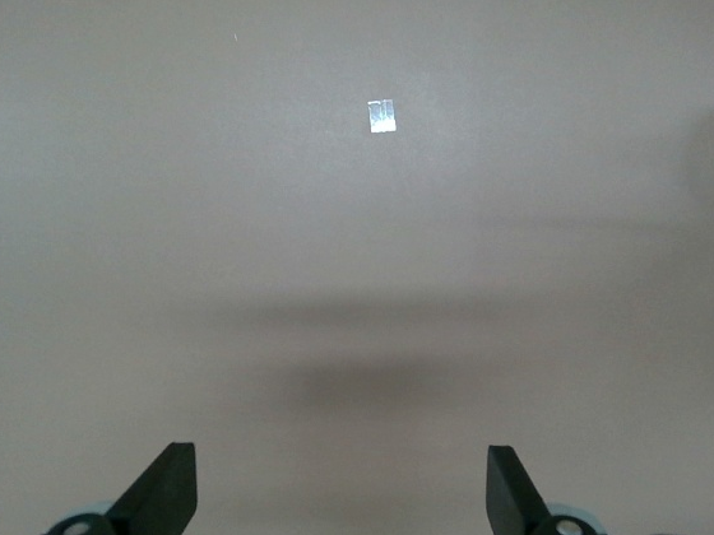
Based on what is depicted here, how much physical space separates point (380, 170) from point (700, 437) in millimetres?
445

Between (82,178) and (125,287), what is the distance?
0.117m

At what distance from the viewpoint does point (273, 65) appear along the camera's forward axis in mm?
482

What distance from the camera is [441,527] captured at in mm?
538

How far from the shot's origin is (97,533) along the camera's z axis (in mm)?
105

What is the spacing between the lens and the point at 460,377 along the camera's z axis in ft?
1.691

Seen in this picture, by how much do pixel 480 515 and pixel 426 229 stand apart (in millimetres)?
319

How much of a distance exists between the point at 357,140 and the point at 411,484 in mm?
369

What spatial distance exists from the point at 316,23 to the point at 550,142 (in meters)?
0.254

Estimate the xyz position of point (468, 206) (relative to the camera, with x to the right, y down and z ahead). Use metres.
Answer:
(0.112, -0.061, 0.491)

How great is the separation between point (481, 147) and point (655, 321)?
0.257 m

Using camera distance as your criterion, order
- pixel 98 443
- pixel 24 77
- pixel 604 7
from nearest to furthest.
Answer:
pixel 604 7, pixel 24 77, pixel 98 443

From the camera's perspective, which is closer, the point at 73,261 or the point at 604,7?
the point at 604,7

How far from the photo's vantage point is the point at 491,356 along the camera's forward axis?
1.676ft

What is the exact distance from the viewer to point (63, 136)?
1.638ft

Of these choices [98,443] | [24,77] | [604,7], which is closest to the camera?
[604,7]

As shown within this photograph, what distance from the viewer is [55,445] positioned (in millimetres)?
547

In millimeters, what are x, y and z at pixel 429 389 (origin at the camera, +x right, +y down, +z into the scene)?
(76, 128, 518)

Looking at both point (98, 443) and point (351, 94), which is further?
point (98, 443)

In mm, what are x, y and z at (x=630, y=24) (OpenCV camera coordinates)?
(263, -233, 461)

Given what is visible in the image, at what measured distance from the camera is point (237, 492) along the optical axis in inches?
21.43

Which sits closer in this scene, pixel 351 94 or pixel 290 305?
pixel 351 94

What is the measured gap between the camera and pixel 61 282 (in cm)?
52.0
